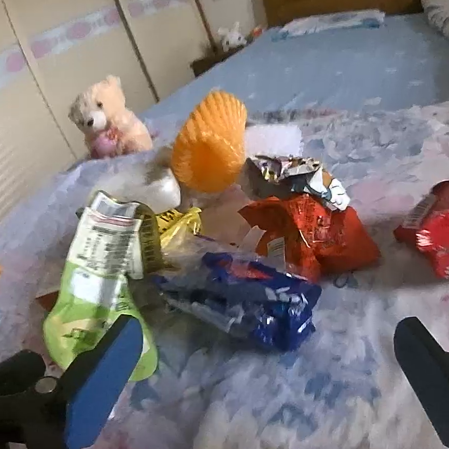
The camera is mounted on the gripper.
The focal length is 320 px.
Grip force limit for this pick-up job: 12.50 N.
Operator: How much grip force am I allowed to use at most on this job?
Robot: The grip force limit is 12.50 N.
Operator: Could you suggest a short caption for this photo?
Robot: Snack packets scattered on a bed
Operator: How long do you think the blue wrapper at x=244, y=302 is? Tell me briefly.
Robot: Maybe 0.083 m.
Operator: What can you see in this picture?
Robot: Crumpled, colourful snack packets and an orange shell-shaped object lie on a floral bedspread between a gripper's dark fingers, with a teddy bear and another bed behind them.
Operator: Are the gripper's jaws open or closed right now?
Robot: Open
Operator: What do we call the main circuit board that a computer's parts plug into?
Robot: The motherboard
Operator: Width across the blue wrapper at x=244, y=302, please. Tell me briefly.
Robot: Looks like 0.042 m.
